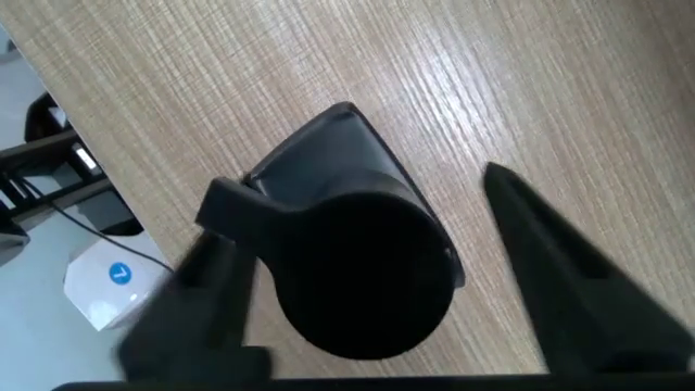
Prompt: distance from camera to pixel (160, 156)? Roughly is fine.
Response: Approx. 199 mm.

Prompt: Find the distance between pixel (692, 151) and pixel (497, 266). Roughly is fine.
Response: Approx. 121 mm.

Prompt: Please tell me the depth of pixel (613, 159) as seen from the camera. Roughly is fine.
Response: Approx. 193 mm.

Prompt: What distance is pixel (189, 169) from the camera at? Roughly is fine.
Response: Approx. 200 mm.

